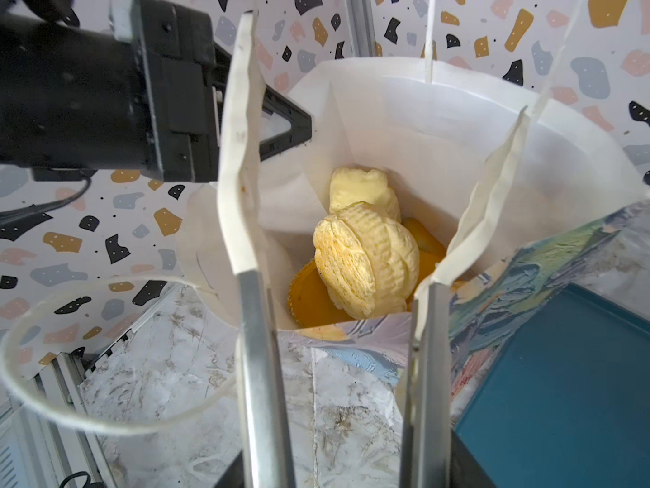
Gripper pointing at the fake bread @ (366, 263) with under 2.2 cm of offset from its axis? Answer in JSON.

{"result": true}

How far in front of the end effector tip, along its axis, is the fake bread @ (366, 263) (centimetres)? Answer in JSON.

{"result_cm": 11.9}

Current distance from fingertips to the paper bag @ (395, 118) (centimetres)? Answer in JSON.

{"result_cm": 20.5}

